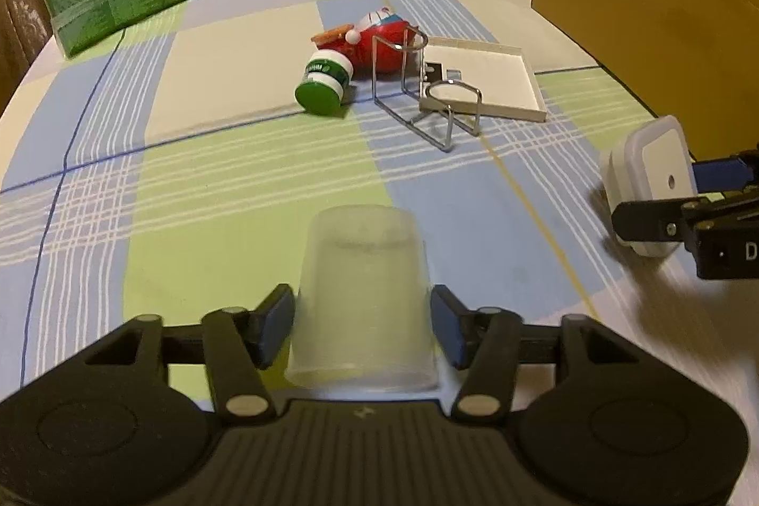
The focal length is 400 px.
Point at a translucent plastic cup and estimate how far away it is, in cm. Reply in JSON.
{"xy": [361, 331], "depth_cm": 12.4}
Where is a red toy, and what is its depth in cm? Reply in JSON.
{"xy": [352, 39], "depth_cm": 24.3}
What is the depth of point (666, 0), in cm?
20.0
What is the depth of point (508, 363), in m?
0.074
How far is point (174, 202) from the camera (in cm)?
20.8
